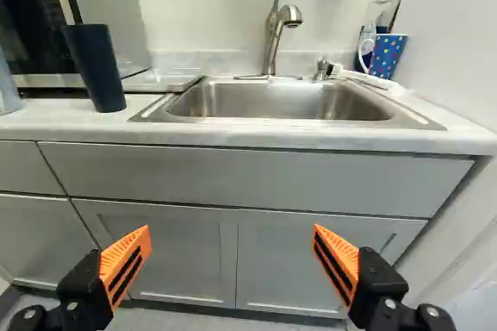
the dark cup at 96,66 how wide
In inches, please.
3.0 in.
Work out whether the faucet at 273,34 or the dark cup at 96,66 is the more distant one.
The faucet.
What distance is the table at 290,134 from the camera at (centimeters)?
36.6 cm.
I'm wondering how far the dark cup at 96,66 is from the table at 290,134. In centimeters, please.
39.8 cm.
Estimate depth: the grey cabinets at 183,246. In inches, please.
22.2 in.
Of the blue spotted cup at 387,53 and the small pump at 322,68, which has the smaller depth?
The blue spotted cup.
